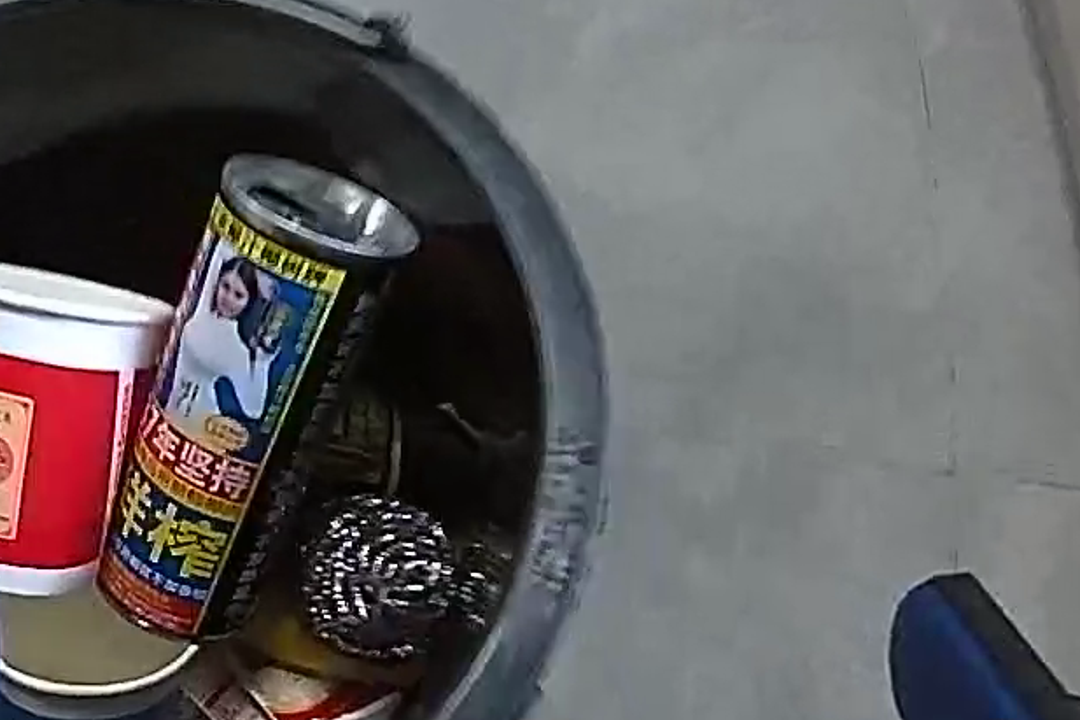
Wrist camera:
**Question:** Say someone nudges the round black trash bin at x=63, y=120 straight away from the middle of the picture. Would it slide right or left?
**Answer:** left

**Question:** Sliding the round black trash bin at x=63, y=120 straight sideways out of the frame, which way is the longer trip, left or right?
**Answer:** right

